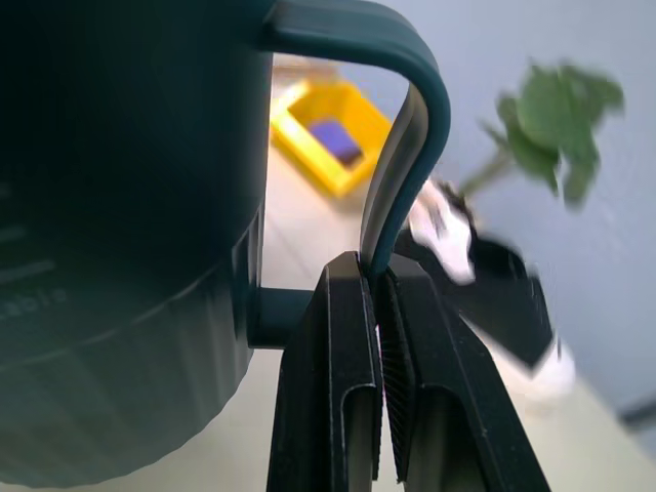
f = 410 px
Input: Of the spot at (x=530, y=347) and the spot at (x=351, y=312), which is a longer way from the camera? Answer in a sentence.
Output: Between the spot at (x=530, y=347) and the spot at (x=351, y=312), the object deeper in the scene is the spot at (x=530, y=347).
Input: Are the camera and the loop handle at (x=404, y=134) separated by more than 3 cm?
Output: Yes
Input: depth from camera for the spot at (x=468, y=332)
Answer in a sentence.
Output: Looking through the camera, the spot at (x=468, y=332) is about 6.7 cm away.
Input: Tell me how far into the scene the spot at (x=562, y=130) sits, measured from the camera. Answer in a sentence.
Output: The spot at (x=562, y=130) lies at roughly 40.8 cm from the camera.
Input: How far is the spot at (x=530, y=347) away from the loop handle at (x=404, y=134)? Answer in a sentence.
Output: The straight-line distance between the spot at (x=530, y=347) and the loop handle at (x=404, y=134) is 41.2 cm.
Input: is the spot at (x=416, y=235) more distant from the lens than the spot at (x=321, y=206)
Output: No
